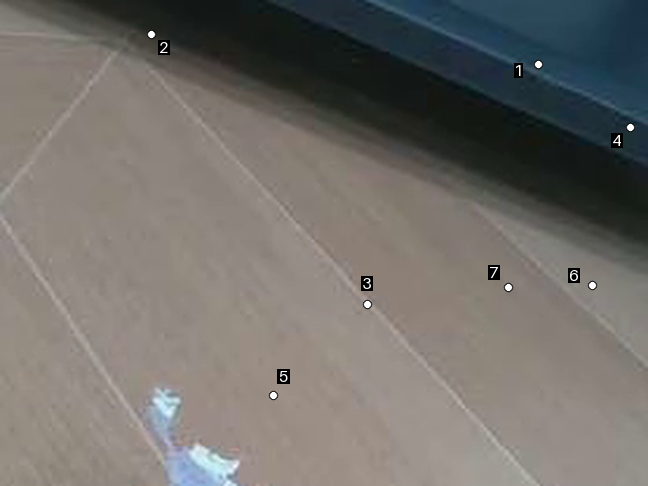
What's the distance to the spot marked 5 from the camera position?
323 mm
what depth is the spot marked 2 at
528 mm
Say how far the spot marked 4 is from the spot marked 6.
81 mm
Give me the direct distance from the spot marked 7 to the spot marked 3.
97 mm
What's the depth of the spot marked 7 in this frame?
467 mm
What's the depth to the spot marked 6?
510 mm
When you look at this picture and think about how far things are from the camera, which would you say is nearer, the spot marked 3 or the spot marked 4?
the spot marked 3
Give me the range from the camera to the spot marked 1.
490 mm
